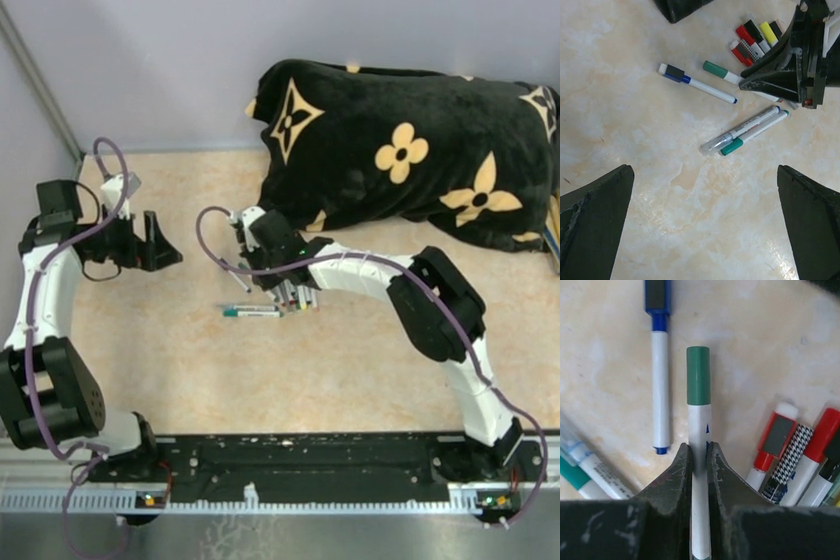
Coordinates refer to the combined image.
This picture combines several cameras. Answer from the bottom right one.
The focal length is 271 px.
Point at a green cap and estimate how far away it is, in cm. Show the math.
Position in the image: (698, 372)
Edge pixels: (698, 346), (698, 405)
Size in pixels = 405 - 346 = 59 px
True size ≈ 3.0 cm
Distance from the camera = focal length * true size / size in pixels = 271 * 3.0 / 59 = 13.8 cm
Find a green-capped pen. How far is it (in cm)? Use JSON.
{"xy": [699, 417], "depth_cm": 14.0}
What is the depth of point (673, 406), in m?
0.163
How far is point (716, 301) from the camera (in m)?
0.154
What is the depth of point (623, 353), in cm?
16.3
